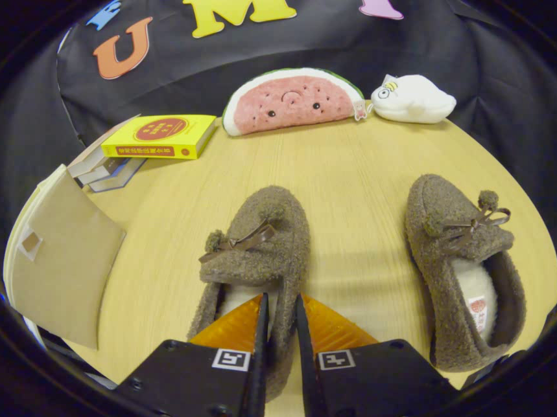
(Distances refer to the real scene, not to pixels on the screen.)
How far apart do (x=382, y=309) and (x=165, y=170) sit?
1.623ft

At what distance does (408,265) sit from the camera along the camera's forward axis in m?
0.17

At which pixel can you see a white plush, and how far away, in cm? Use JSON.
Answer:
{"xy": [414, 98], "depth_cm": 30.4}

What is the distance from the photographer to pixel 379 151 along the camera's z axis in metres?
0.32

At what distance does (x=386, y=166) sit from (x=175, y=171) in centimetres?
41.2

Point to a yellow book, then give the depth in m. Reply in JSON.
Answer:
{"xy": [161, 135], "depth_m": 0.403}

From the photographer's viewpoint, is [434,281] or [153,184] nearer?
[434,281]

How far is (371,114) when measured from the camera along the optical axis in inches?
18.02

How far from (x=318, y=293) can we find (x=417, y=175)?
0.796ft

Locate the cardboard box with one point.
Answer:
(63, 267)

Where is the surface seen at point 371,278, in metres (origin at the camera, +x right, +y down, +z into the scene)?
(0.085, 0.074, 0.168)

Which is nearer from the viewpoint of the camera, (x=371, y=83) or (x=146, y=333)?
(x=146, y=333)

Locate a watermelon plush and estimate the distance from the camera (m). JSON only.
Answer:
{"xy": [290, 101], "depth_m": 0.367}

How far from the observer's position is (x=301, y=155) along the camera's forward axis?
354mm

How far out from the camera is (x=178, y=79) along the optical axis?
0.55 metres

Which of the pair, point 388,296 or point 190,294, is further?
point 190,294

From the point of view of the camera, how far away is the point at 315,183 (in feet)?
0.94

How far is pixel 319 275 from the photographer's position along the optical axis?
0.601 feet

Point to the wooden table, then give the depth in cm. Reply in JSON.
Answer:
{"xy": [349, 157], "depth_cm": 32.4}

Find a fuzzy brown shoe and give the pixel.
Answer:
(257,241)

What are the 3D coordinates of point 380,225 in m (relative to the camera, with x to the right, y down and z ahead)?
(0.113, 0.021, 0.211)

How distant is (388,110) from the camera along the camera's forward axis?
0.36m

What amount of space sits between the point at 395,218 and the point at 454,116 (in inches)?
31.90
